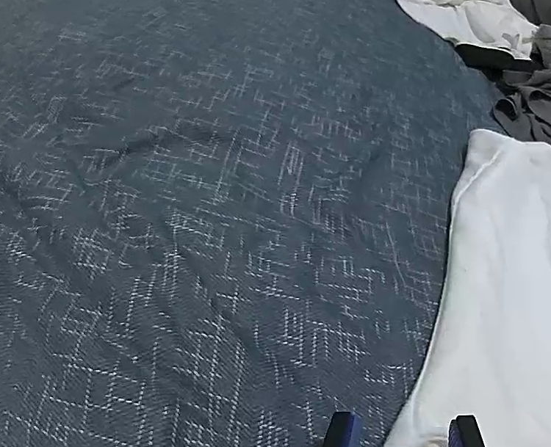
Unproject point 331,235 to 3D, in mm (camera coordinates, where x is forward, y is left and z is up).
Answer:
(188, -23, -5)

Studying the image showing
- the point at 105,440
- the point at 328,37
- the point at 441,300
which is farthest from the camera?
the point at 328,37

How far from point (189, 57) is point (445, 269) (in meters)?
0.189

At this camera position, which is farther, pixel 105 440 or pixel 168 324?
pixel 168 324

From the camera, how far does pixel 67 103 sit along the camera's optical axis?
0.671 ft

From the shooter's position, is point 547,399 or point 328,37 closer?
point 547,399

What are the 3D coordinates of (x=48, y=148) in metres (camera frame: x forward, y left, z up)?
(0.180, 0.101, 0.036)

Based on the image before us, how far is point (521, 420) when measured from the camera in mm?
135

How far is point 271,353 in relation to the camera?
14.2cm

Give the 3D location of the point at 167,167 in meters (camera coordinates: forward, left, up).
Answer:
(0.188, 0.046, 0.024)

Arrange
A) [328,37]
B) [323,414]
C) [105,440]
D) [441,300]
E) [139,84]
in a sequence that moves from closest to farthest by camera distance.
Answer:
[105,440], [323,414], [441,300], [139,84], [328,37]

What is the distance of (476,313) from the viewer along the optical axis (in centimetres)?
16.6

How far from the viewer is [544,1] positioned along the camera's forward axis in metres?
0.547

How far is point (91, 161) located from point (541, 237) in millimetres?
221

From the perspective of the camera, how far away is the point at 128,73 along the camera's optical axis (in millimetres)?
233

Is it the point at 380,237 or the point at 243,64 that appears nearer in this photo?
the point at 380,237

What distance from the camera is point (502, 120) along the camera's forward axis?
343mm

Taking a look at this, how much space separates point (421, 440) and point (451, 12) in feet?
1.761

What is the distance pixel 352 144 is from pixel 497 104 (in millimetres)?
195

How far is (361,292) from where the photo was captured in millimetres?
171

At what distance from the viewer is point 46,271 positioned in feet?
0.457

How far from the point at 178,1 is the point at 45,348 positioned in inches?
11.13
